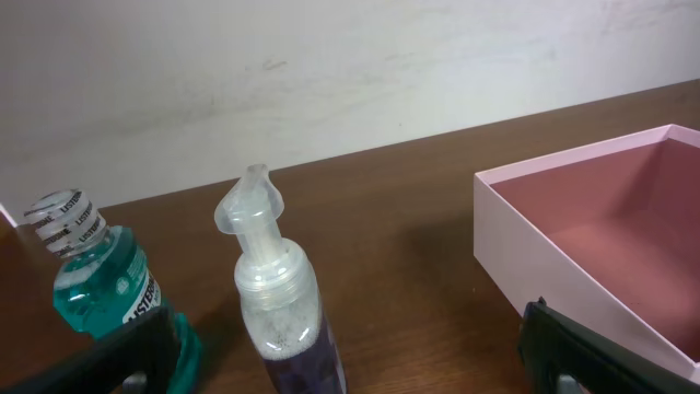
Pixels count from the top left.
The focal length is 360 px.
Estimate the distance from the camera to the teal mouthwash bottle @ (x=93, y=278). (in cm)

20.8

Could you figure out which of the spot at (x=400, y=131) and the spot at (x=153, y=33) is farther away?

spot at (x=400, y=131)

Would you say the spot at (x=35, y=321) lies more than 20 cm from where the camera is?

Yep.

